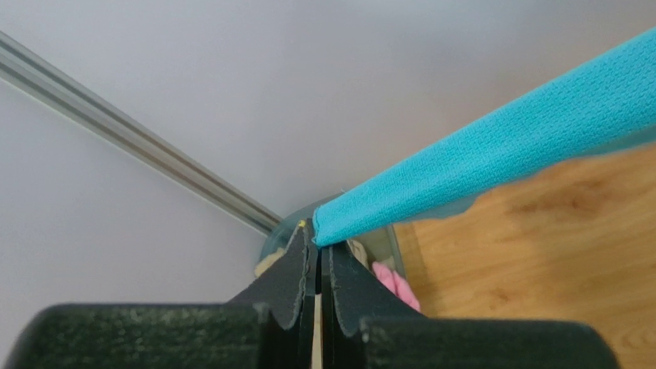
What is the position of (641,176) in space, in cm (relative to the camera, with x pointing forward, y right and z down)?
(52.5, 40.4, -1.1)

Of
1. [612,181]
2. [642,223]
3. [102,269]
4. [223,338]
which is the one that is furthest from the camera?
[612,181]

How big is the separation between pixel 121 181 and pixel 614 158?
0.661 m

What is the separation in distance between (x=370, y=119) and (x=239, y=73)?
0.200 m

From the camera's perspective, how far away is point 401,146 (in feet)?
2.134

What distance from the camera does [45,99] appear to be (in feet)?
1.534

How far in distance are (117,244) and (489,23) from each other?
20.72 inches

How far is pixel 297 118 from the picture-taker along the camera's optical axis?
573mm

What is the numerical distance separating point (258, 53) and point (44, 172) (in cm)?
27.8

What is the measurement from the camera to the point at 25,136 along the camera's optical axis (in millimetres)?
440

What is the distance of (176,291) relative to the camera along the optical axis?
54.2 centimetres

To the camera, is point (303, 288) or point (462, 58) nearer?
point (303, 288)

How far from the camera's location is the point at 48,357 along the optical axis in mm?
30

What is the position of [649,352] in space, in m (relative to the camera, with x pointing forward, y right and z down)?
(0.443, 0.349, 0.182)

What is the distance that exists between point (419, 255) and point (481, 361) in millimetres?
629

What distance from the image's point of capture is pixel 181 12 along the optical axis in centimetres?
43.4

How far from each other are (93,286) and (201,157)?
237 millimetres

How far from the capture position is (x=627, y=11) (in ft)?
1.628

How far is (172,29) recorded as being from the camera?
0.448 metres

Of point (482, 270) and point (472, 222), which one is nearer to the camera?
point (482, 270)

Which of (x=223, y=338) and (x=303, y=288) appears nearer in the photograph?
(x=223, y=338)

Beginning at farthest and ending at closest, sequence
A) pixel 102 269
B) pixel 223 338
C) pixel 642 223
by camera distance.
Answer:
pixel 642 223
pixel 102 269
pixel 223 338

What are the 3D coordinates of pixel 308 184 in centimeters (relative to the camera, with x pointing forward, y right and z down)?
(69.7, -3.4, -0.1)
